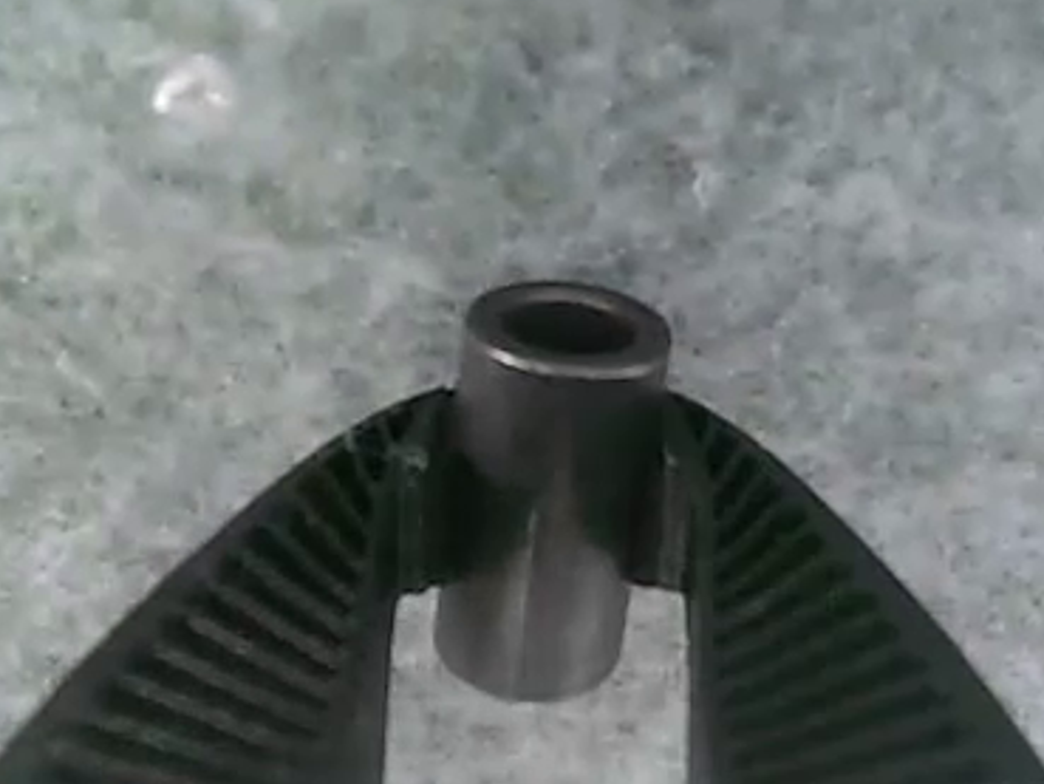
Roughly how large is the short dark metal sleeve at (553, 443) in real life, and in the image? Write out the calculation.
Real span ~ 3.9 cm
Endpoints: (528, 699), (569, 285)
Span in pixels = sqrt((569 - 528)**2 + (699 - 285)**2) = 416 px
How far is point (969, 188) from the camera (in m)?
0.125
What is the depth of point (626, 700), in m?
0.144
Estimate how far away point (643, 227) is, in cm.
12.6
